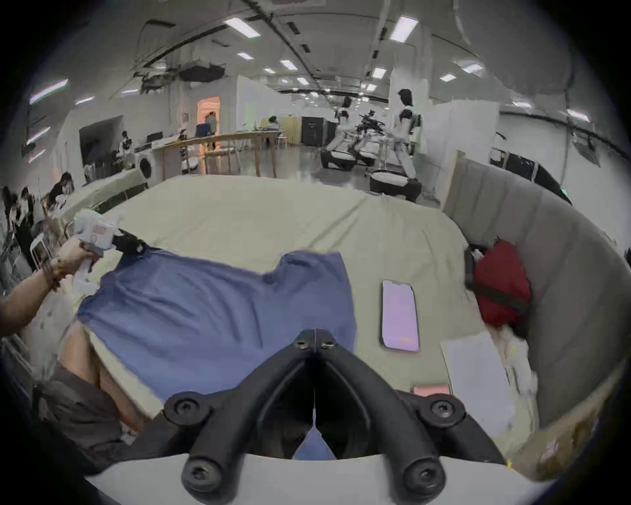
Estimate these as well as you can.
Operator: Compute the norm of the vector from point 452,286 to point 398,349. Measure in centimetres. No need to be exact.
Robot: 27 cm
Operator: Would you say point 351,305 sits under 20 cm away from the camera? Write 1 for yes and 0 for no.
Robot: 0
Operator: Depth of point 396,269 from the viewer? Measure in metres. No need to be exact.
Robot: 0.46 m
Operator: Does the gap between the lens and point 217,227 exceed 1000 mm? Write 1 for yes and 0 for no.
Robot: 0
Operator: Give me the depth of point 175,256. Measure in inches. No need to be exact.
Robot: 16 in
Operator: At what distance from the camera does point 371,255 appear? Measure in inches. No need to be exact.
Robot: 20 in
